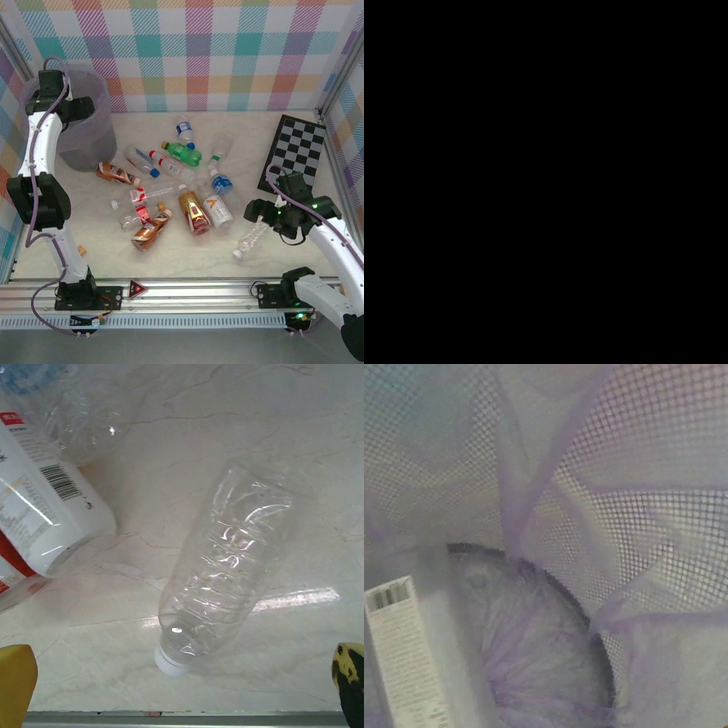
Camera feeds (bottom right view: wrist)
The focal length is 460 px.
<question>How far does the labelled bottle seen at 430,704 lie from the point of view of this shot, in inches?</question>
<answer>About 9.5 in from the camera.</answer>
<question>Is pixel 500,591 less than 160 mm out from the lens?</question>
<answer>nope</answer>
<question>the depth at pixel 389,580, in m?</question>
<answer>Approximately 0.268 m.</answer>
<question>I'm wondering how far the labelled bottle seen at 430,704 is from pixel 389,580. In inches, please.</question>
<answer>About 3.0 in, straight-line.</answer>
